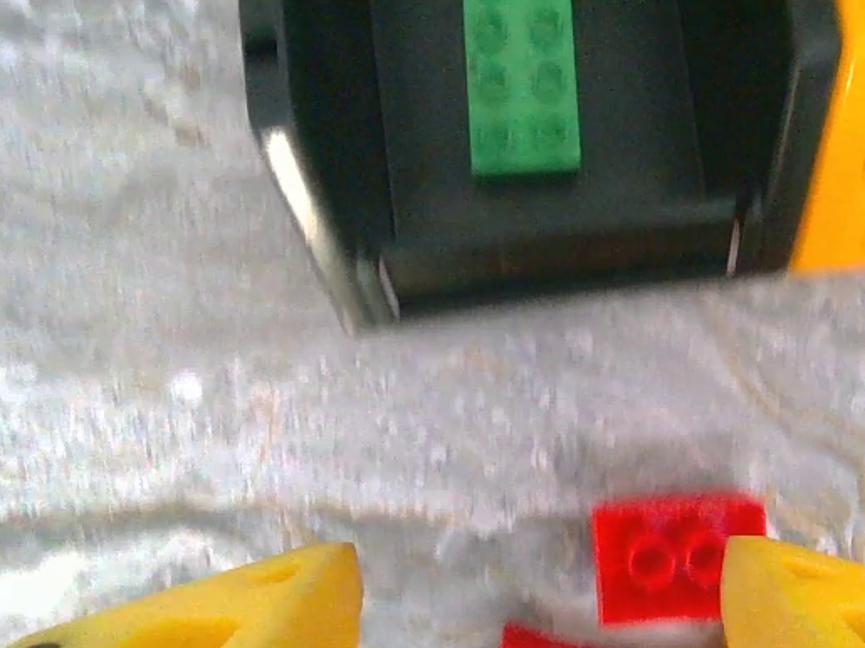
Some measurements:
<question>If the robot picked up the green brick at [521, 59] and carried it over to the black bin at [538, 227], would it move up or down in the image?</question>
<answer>down</answer>
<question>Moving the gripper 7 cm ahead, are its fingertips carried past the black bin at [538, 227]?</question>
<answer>no</answer>
